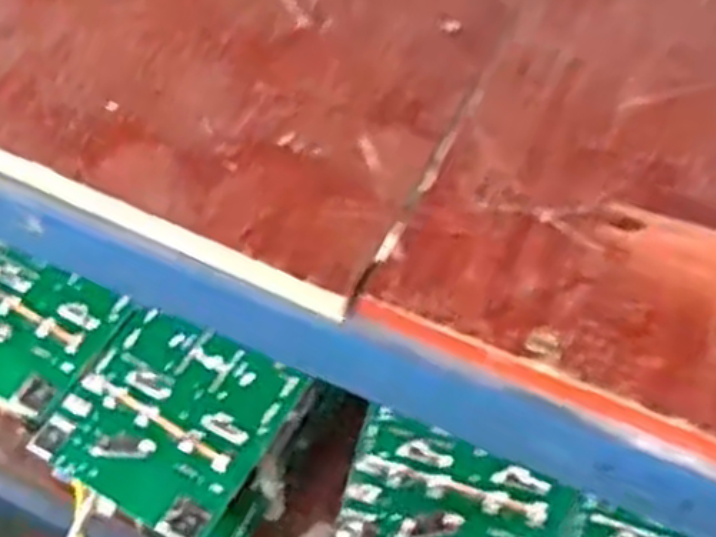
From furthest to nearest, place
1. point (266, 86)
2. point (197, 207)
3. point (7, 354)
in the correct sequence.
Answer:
point (7, 354), point (266, 86), point (197, 207)

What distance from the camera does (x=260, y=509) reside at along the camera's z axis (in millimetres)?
728

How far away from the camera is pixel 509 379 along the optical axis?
391 millimetres

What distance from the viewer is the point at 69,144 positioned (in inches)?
17.05

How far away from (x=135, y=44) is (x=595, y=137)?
20.4cm

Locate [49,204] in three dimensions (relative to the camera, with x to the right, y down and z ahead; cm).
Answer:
(-13.0, -2.7, 43.2)

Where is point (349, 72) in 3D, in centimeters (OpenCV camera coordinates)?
(-0.5, -8.6, 46.7)

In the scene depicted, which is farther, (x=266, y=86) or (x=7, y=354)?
(x=7, y=354)

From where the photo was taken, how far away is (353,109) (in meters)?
0.455

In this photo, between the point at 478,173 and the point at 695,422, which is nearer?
the point at 695,422

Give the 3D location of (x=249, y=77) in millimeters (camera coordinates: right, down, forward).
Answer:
(-48, -84, 463)

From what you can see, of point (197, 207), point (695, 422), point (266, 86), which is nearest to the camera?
point (695, 422)

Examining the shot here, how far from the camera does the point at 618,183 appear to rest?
43.4 cm

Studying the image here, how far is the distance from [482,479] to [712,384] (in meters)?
0.283

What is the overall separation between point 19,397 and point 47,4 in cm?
27.4

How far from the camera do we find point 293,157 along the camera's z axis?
1.431ft

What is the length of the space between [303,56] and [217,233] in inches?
4.14

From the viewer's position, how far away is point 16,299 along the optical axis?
70.2 cm

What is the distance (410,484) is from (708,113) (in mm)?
289

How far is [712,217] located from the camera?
16.55 inches

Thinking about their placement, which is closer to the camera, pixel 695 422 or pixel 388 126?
pixel 695 422

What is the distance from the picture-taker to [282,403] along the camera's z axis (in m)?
0.666
